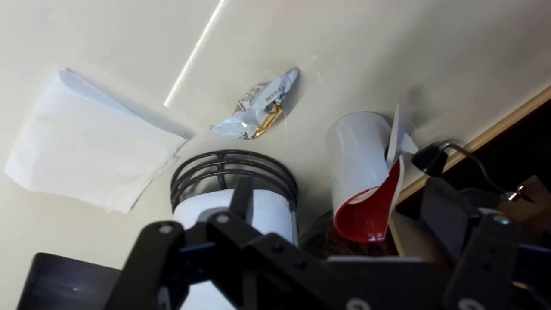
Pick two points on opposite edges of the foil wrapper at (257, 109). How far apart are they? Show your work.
Actual size ≈ 9.2 cm
Edge pixels: (228, 138), (299, 71)
Size in the image = √((299 − 228)² + (138 − 71)²) = 98 px
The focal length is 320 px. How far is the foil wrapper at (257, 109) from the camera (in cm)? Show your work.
Depth = focal length × actual size ÷ size in the image = 320 × 9.2 ÷ 98 = 30.0 cm
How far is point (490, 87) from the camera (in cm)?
32.5
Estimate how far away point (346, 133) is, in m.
0.324
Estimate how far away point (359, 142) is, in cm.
30.6
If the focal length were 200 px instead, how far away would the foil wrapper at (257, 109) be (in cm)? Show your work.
Depth = focal length × actual size ÷ size in the image = 200 × 9.2 ÷ 98 = 18.8 cm
